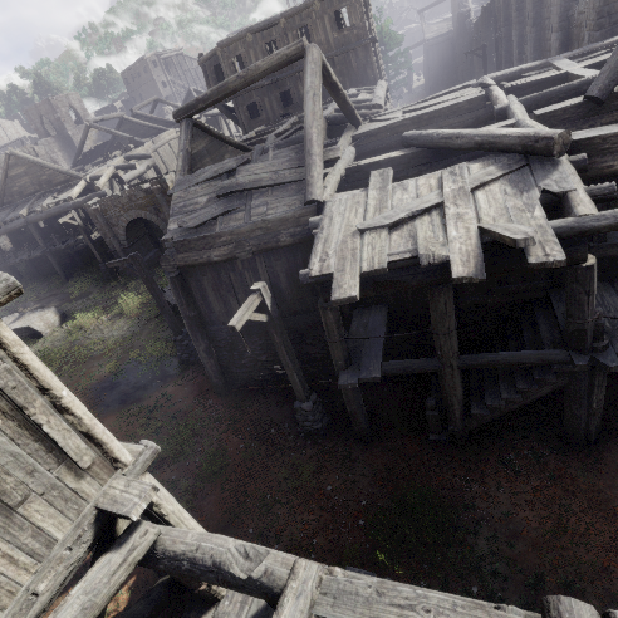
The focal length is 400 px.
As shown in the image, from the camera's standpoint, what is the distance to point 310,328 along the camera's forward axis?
11701 mm

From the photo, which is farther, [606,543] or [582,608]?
[606,543]

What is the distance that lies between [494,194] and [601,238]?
2.96m

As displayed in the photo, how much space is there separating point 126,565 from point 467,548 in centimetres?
640

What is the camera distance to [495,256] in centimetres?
716

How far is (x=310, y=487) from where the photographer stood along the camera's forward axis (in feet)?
32.0

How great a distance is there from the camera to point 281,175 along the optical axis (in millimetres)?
10630

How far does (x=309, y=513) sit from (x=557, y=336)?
667cm

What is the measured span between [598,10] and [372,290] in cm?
1481

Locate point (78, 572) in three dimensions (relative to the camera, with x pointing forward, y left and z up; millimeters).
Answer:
(9399, 5781, -6589)

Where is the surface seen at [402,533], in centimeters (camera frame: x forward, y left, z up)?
(798, -187, -453)

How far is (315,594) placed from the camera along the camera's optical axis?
147 inches

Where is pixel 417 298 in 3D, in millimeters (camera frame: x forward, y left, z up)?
(10370, -2719, 248)

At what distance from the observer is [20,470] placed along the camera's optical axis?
4.06 meters

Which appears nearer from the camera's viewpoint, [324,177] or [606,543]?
[606,543]

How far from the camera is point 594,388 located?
798 centimetres

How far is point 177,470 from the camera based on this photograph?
37.6 feet

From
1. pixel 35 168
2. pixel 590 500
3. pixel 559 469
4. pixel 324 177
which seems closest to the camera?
pixel 590 500

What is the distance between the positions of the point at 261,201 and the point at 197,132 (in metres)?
5.53

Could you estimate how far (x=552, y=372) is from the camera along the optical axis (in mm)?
8135

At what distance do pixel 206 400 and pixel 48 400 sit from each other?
9788 millimetres

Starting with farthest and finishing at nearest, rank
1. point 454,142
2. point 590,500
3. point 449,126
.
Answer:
1. point 449,126
2. point 454,142
3. point 590,500

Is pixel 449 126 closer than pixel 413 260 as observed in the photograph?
No
